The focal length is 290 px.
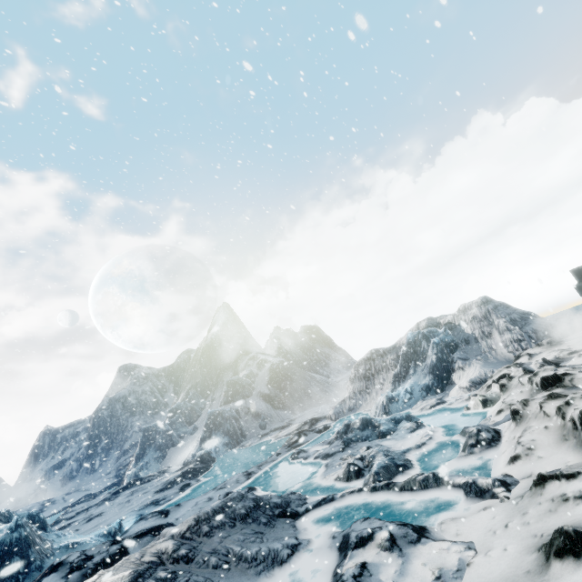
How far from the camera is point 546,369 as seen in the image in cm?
1223

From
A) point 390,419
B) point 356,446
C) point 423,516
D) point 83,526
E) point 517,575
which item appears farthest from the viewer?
point 83,526

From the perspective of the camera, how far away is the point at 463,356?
75.7 ft

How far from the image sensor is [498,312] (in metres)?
23.5

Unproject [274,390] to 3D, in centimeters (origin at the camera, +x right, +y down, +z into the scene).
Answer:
(-300, 1776, 5191)

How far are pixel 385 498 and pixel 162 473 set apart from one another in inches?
1556

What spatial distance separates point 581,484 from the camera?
5133 millimetres

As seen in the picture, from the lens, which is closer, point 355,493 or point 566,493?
point 566,493

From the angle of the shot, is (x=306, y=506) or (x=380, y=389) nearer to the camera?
(x=306, y=506)

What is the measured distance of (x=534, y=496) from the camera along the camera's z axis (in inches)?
233

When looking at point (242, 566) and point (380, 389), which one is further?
point (380, 389)

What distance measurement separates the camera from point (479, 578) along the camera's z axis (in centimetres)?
499

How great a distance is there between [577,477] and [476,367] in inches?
710

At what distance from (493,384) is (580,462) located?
9.59 m

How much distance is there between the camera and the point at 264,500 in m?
11.4

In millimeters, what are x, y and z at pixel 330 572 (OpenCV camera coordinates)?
(960, 6831, 7062)

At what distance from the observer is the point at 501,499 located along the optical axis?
6855mm

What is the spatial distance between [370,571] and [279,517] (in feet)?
17.2

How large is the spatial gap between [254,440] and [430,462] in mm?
31132

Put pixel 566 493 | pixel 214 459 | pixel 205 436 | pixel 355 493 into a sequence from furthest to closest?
pixel 205 436
pixel 214 459
pixel 355 493
pixel 566 493

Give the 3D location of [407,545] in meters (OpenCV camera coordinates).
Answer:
(2.66, 5.78, 6.61)

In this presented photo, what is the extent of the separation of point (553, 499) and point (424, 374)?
20091 mm

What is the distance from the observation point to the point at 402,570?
6.02 metres
